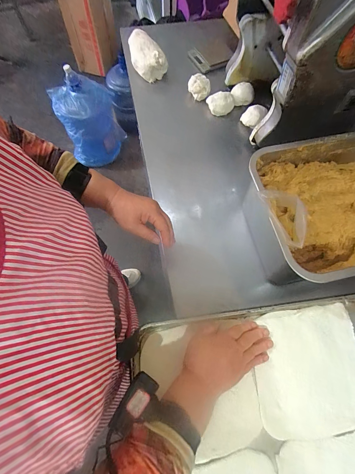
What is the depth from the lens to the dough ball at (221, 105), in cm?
69.3
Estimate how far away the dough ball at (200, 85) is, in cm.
71.3
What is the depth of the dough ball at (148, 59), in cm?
74.6
